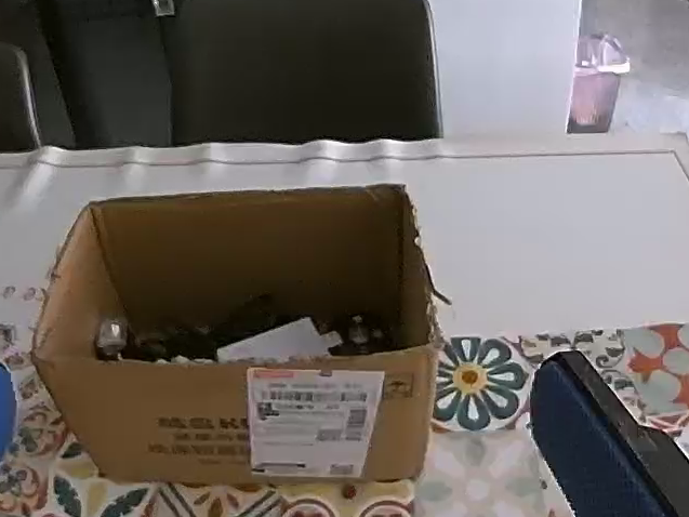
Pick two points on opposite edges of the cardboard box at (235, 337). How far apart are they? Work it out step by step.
Physical span ≈ 20.4 cm
Edges: (228, 192), (242, 482)
Apparent span = sqrt((242 - 228)^2 + (482 - 192)^2) = 290 px
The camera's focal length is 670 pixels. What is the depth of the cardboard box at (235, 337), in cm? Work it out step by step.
Depth = focal length * physical span / apparent span = 670 * 20.4 / 290 = 47.1 cm
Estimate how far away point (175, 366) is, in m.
0.352
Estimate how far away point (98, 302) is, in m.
0.486
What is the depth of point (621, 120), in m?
2.047
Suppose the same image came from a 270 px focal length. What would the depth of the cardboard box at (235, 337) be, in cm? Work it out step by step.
Depth = focal length * physical span / apparent span = 270 * 20.4 / 290 = 19.0 cm
